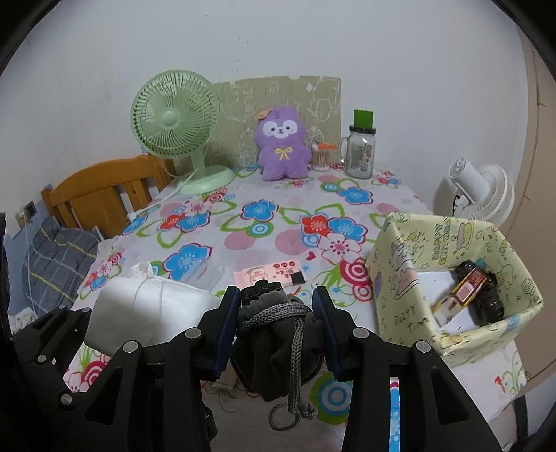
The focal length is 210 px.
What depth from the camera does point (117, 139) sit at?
566mm

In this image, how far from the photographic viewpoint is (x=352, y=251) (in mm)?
312

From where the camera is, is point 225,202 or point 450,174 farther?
point 450,174

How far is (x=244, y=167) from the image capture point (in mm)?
649

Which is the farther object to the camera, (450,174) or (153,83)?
(450,174)

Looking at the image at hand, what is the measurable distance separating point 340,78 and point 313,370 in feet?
2.238

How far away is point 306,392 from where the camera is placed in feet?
0.534

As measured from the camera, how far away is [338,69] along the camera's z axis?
46.0cm

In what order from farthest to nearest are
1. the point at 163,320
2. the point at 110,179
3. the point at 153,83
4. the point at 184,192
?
1. the point at 110,179
2. the point at 184,192
3. the point at 153,83
4. the point at 163,320

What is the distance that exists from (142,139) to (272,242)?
1.298ft

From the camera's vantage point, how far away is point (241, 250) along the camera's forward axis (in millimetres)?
334

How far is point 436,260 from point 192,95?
0.523m

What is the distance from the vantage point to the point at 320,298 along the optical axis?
103mm

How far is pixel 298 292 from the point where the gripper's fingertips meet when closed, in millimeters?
139

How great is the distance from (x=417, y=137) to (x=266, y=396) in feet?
2.645

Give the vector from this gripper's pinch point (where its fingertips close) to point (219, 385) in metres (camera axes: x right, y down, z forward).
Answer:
(-0.056, 0.106, 0.038)

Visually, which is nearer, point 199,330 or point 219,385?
point 199,330

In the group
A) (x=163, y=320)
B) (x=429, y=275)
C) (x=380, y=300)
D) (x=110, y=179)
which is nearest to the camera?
(x=163, y=320)

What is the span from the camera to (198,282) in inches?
11.22

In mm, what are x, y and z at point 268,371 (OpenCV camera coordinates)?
(-4, 63, 88)

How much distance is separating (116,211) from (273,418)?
0.933m

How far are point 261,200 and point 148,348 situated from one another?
412 mm

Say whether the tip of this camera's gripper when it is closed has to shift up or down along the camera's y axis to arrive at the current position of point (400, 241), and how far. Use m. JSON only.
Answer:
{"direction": "up", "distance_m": 0.034}

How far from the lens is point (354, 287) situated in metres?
0.260

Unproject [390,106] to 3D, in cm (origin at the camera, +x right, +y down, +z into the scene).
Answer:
(36.2, -41.9, 51.2)

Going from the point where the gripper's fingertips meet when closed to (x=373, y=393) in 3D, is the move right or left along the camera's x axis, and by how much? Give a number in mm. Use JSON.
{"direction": "right", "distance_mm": 28}

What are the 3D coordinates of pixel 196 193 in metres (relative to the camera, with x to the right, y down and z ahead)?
(-0.207, -0.117, 0.519)
